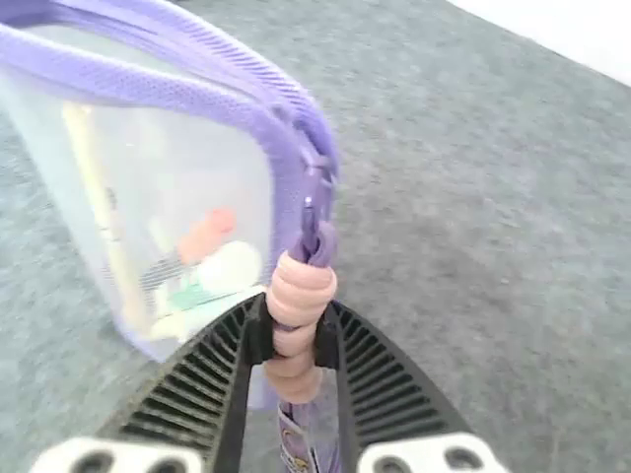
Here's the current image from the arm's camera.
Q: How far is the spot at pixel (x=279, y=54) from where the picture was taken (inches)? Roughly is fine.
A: 17 inches
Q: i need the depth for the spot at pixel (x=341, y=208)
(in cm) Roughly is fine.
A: 34 centimetres
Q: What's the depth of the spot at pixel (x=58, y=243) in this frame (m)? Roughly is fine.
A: 0.33 metres
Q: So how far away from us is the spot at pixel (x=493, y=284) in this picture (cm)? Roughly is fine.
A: 31 centimetres
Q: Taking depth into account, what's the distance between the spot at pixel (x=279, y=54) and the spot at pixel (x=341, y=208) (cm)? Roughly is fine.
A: 18 centimetres
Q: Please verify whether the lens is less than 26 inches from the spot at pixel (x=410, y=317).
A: yes
